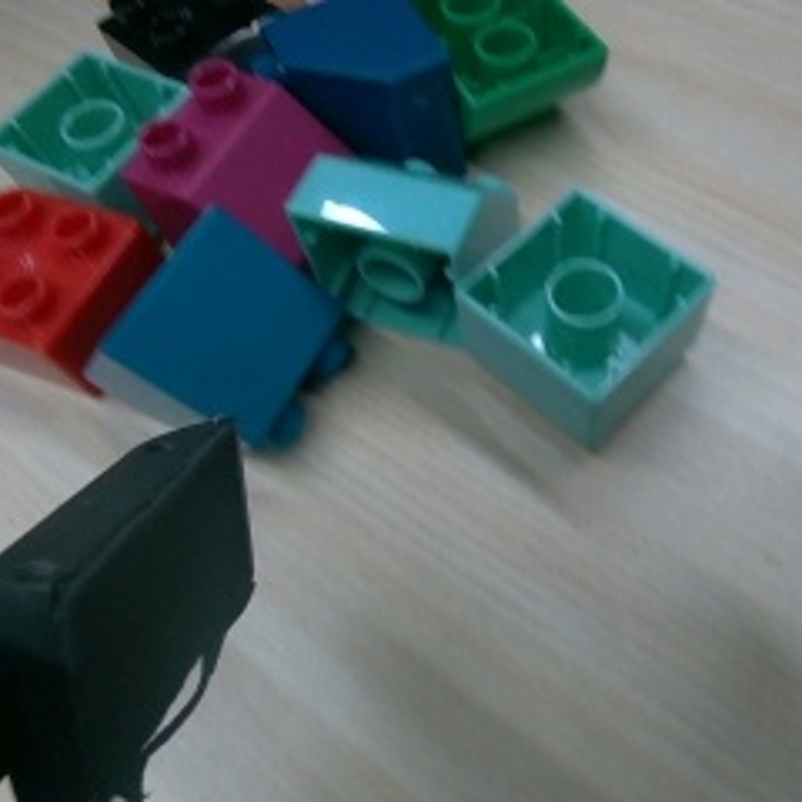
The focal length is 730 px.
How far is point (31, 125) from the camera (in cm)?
15.4
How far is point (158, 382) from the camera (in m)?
0.12
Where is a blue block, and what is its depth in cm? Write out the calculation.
Pixel: (355, 58)
Endpoints: (289, 86), (452, 86)
Size in the image = 452 - 289 = 163 px
Physical size ≈ 3.3 cm
Depth = focal length · physical size / size in the image = 730 · 3.3 / 163 = 14.8 cm
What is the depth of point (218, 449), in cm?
7.8
